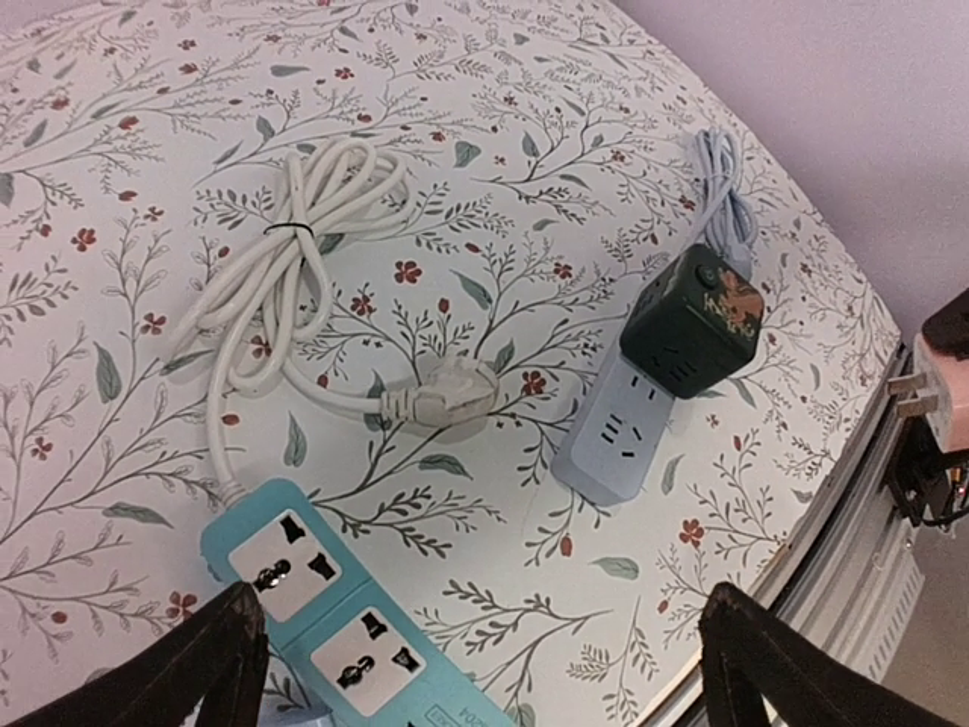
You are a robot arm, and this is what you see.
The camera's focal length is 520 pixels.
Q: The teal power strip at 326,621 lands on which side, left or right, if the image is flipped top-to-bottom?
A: left
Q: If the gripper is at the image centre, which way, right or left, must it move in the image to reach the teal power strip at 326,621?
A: left
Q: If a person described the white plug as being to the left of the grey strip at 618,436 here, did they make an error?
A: no
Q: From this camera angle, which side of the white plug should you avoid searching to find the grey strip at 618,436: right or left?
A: left
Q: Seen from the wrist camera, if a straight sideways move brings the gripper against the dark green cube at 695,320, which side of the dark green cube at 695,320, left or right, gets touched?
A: left
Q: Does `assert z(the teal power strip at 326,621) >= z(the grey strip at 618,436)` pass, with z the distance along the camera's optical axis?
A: no
